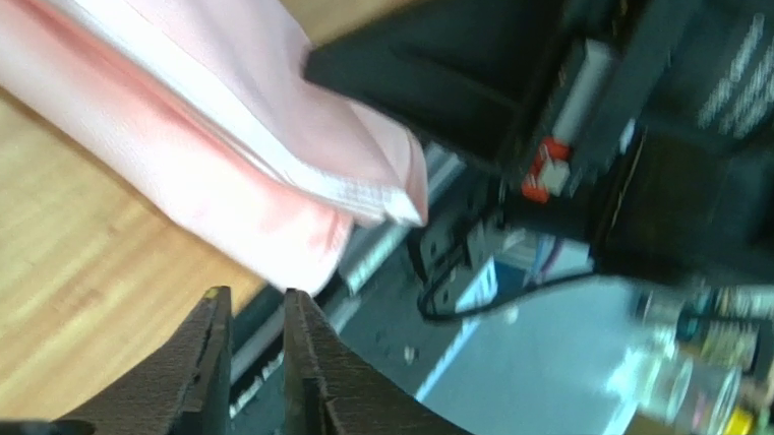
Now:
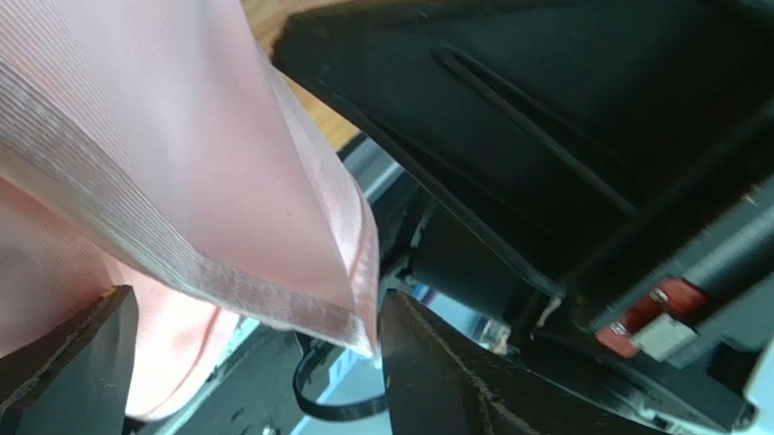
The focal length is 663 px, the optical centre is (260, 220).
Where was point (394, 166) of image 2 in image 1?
hidden
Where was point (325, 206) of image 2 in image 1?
[382, 142]
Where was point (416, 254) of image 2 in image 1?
[508, 210]
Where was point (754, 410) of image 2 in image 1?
out of view
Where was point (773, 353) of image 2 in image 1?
out of view
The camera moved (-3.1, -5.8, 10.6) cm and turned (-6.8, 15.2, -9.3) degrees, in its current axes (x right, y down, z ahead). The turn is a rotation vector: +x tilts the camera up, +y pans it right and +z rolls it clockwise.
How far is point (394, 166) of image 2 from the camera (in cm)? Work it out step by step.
Match in image 1: hidden, so can't triangulate
Estimated depth ≈ 29.4 cm
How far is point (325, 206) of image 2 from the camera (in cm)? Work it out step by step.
Match in image 1: (382, 142)
Lens distortion: small
Corrected for the turn = (382, 142) rotated by (6.8, -15.2, 9.3) degrees = (223, 69)
Disparity in y = 69 - 206 = -137 px
Pixels from centre = 69 - 220 = -151 px
Depth = (focal length · move down - pixels from centre · move ahead) / disparity = (663 · (-5.8) - (-151) · 10.6) / (-137) = (-3845.4 - (-1600.6)) / (-137) = -2244.8 / (-137) = 16.4 cm
